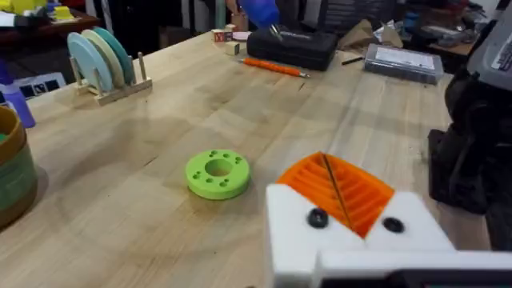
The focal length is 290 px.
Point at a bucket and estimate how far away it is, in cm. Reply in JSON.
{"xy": [18, 176], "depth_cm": 31.8}
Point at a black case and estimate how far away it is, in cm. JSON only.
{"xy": [306, 49], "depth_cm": 76.5}
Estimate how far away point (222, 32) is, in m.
0.935
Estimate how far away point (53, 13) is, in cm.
138.4
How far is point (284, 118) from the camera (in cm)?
56.7
